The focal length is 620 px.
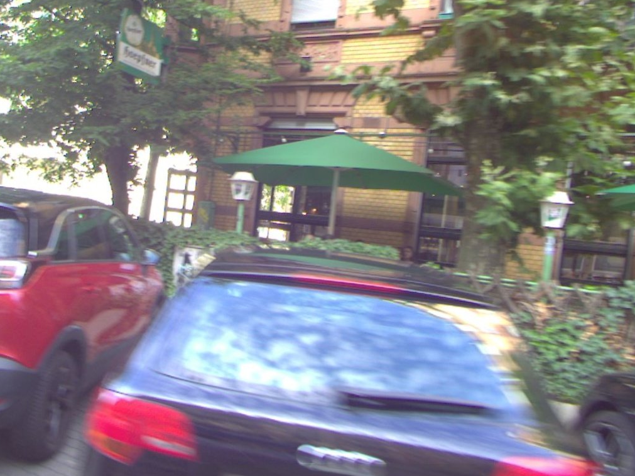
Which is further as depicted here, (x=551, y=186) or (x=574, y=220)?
(x=574, y=220)

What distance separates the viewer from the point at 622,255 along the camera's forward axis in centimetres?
1057

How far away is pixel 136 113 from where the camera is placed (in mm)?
7853

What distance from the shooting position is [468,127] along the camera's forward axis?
8.28m

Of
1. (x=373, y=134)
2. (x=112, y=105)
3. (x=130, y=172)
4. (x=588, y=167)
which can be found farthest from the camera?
(x=373, y=134)

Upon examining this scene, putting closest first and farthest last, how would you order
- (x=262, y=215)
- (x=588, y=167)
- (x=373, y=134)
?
(x=588, y=167)
(x=373, y=134)
(x=262, y=215)

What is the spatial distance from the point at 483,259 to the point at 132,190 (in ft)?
19.0

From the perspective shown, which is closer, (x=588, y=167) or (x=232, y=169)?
(x=588, y=167)

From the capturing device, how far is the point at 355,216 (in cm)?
1214

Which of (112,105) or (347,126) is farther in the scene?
(347,126)

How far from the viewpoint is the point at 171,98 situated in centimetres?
833

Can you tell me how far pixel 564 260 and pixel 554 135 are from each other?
3.80m

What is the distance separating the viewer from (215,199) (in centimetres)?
1334

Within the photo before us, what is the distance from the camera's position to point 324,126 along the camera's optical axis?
12619mm

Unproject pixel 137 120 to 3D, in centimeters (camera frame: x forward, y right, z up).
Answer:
(798, -239, 150)

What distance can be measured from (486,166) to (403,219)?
3.56 m

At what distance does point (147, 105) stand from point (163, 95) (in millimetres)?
359

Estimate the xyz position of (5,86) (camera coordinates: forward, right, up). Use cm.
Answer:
(757, -403, 189)

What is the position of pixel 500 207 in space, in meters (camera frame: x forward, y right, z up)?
(6.98, 1.92, 0.31)

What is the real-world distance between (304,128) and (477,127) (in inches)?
204

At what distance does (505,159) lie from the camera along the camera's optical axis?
8.25 metres

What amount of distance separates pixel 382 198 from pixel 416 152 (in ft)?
3.31

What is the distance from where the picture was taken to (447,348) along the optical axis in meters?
3.30
